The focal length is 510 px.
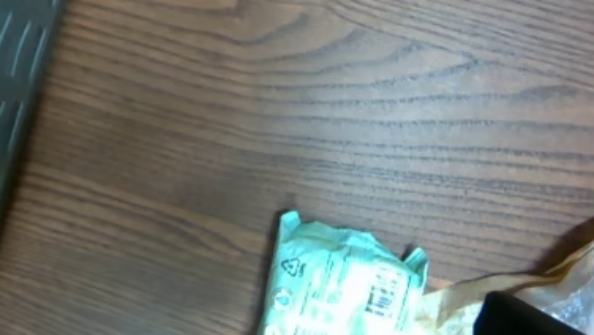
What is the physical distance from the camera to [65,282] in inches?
11.02

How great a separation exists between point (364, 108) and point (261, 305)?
0.12 metres

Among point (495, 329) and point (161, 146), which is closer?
point (495, 329)

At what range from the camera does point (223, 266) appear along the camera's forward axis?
286 millimetres

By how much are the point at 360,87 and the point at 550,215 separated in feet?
0.40

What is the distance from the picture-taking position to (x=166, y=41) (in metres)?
0.27

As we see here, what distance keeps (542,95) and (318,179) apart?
12.7 cm

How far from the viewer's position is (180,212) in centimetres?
28.2

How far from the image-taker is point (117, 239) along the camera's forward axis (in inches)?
11.03

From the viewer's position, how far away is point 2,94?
0.22m

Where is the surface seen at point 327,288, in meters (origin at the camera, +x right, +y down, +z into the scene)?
(0.014, 0.060, 0.267)

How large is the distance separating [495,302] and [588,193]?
23.3 cm

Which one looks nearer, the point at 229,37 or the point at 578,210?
the point at 229,37

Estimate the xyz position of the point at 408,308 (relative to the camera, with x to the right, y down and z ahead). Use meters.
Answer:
(0.054, 0.070, 0.270)

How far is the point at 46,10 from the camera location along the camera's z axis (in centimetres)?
24.1

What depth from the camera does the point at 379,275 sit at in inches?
10.62

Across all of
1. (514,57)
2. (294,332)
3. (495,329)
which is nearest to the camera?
(495,329)

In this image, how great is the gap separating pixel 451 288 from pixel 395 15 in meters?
0.15

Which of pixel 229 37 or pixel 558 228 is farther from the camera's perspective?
pixel 558 228

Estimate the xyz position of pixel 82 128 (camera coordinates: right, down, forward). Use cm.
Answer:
(-12.0, -2.1, 27.3)

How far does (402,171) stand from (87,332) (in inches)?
7.78

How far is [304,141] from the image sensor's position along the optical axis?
0.930 feet

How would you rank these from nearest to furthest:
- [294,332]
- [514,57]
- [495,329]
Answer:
[495,329], [294,332], [514,57]
